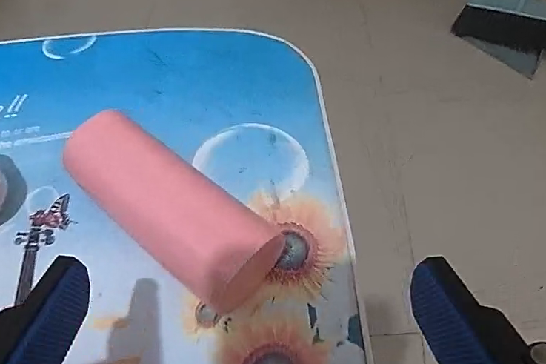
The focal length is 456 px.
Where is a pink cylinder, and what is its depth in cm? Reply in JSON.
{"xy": [168, 204], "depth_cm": 15.2}
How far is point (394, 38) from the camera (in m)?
1.16
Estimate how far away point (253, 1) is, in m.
1.27
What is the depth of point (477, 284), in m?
0.72
